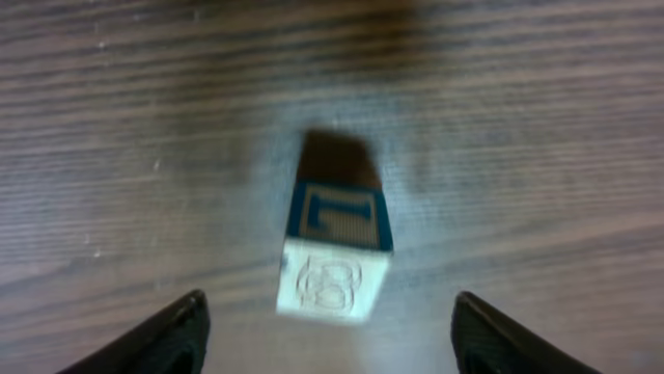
For pixel (272, 276) and pixel (125, 36), whose distance to the camera is larger? Reply in plain English.
My answer is pixel (272, 276).

I want to know how far pixel (82, 137) is from the camera. Use millimeters. Reply in plain English.
Estimated at 103 mm.

Which is farther out, pixel (307, 298) or pixel (103, 259)? Reply in plain English.
Pixel (103, 259) is farther.

